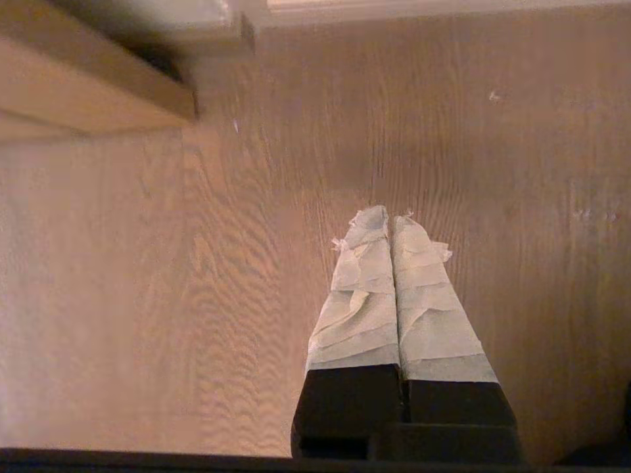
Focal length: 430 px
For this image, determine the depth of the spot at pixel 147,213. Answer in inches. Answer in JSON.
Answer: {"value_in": 24.2}
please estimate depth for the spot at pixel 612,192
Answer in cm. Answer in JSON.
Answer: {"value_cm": 53.0}
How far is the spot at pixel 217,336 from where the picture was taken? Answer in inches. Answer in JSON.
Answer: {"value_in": 24.1}
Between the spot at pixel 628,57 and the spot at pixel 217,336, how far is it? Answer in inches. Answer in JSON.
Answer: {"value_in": 25.9}
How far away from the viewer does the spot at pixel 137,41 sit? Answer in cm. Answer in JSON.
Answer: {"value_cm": 54.8}
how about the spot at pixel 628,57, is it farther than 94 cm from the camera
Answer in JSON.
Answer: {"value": false}
